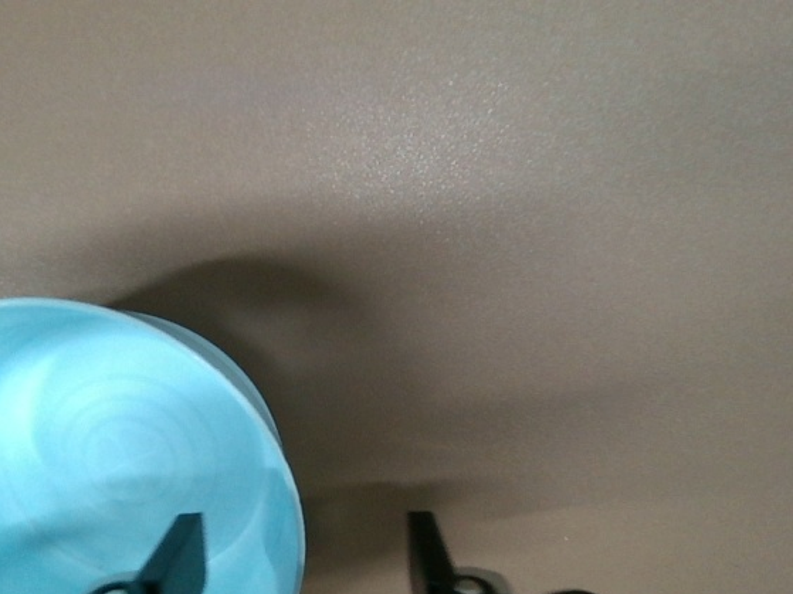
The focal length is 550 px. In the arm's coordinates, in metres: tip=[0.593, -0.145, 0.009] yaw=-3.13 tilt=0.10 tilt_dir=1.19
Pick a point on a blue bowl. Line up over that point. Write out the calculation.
Blue bowl: pixel (57, 428)
Where the gripper would land: (306, 542)
Error right in the image: about -0.081 m
Error up in the image: about 0.030 m
Image right, in the arm's axes = (cos(yaw), sin(yaw)) = (cos(-3.13), sin(-3.13)) = (-1.000, -0.012)
Image up, in the arm's axes = (-sin(yaw), cos(yaw)) = (0.012, -1.000)
Move = error right * image right + error up * image up = -0.081 * (-1.000, -0.012) + 0.030 * (0.012, -1.000) = (0.081, -0.029) m
Goal = tip + move = (0.593, -0.145) + (0.081, -0.029) = (0.674, -0.174) m
Length of the move = sqrt(0.081^2 + (-0.029)^2) = 0.086 m
Lined up before the move (within 0.02 m)? 0.086 >= 0.02, so no
